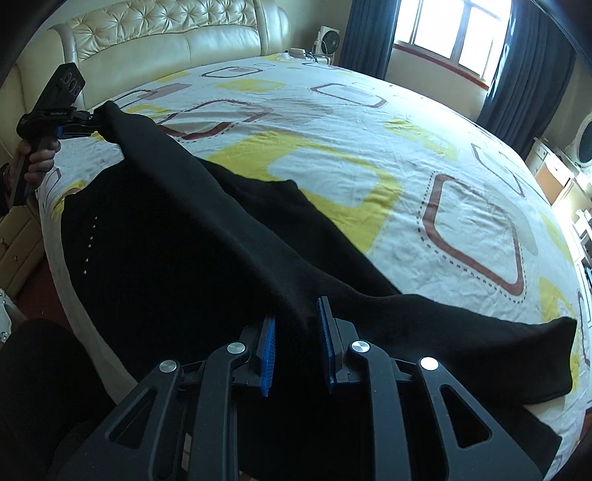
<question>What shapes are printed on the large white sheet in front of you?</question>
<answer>Rounded rectangular outlines</answer>
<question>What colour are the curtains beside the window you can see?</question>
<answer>The curtains are dark blue.</answer>
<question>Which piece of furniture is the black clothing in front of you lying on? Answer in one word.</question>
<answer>Bed</answer>
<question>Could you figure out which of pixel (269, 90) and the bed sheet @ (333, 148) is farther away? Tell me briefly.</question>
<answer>As for pixel (269, 90) and the bed sheet @ (333, 148), the farther away is pixel (269, 90).</answer>
